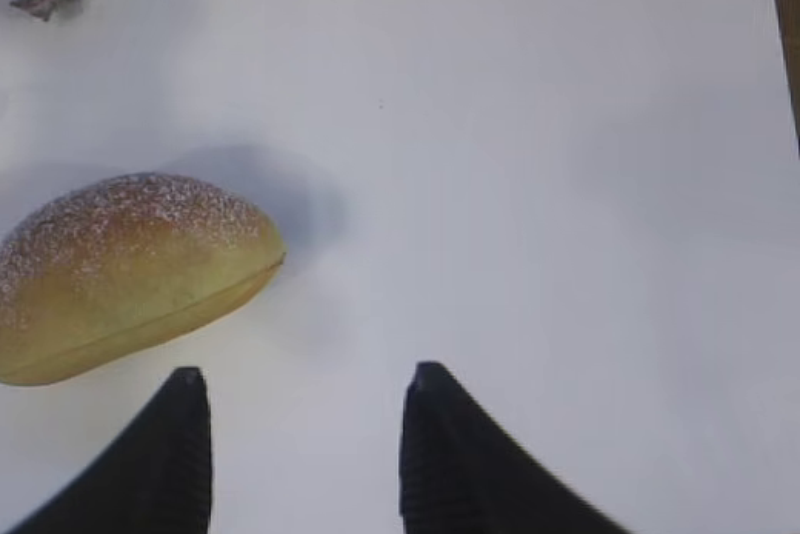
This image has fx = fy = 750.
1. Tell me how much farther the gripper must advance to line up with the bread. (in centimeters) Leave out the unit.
12.3
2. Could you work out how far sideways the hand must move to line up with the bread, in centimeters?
left 5.9
